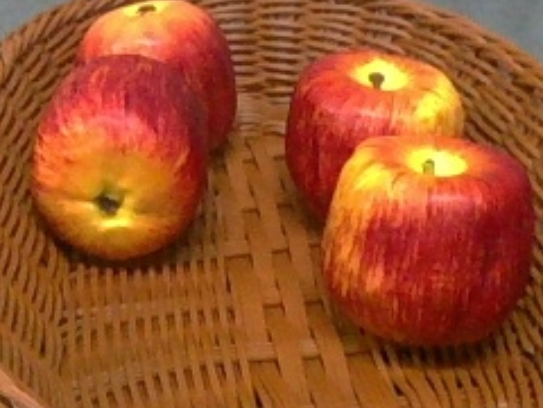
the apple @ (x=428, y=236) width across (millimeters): 64
